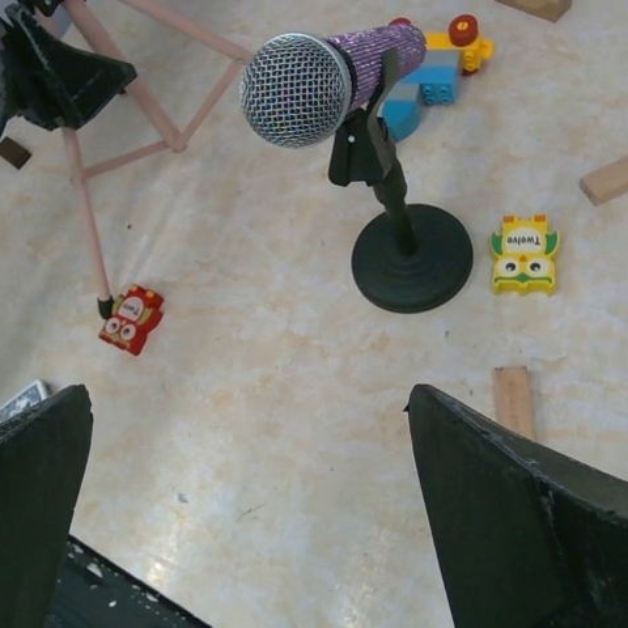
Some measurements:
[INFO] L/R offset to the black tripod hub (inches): right: 5.4
